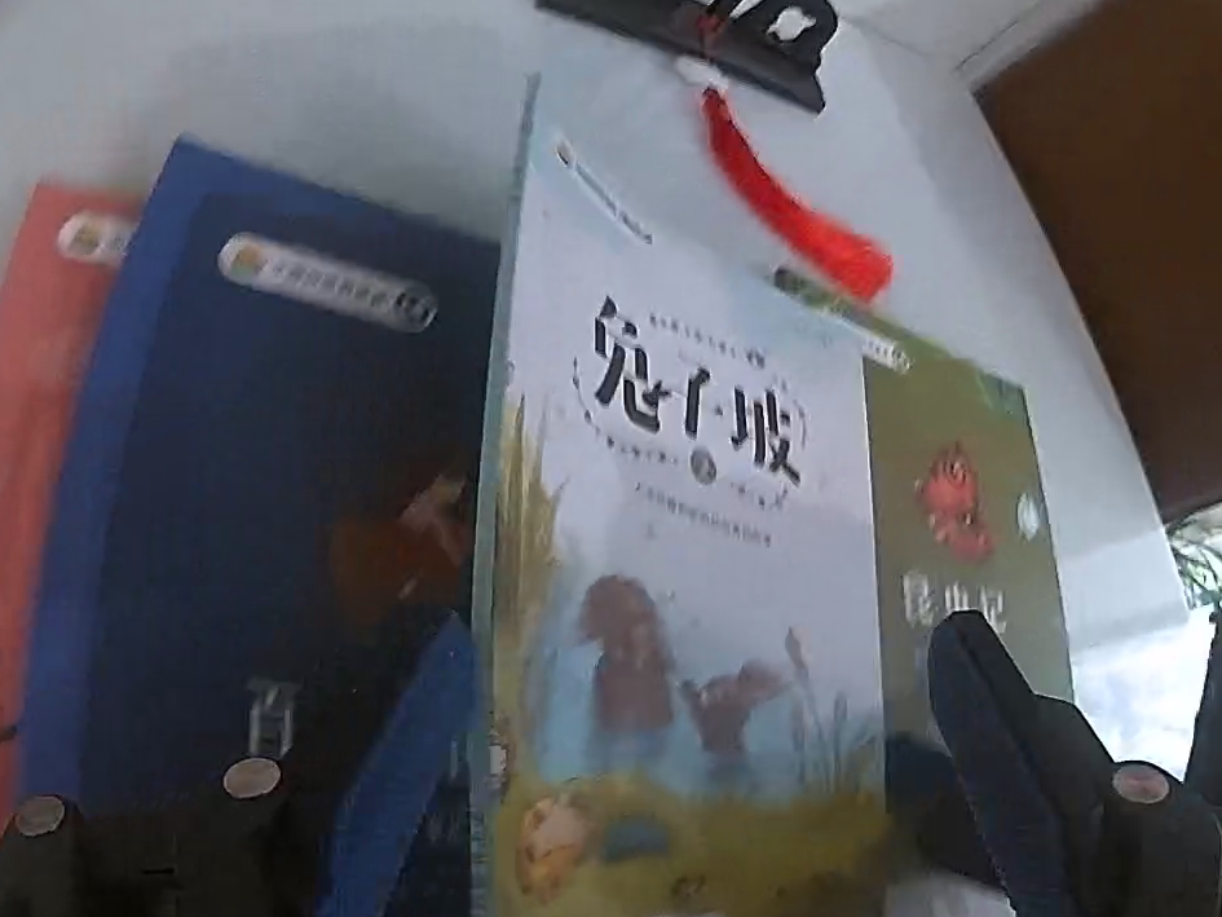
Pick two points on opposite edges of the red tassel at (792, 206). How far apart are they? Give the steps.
Real size ~ 10.9 cm
Endpoints: (703, 120), (881, 293)
Apparent size = sqrt((881 - 703)**2 + (293 - 120)**2) = 248 px
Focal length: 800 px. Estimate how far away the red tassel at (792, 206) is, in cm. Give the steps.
Depth = focal length * real size / apparent size = 800 * 10.9 / 248 = 35.2 cm
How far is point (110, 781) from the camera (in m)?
0.11
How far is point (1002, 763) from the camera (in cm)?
8.1
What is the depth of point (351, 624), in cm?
15.2
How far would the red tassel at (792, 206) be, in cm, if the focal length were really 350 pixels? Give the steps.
Depth = focal length * real size / apparent size = 350 * 10.9 / 248 = 15.4 cm
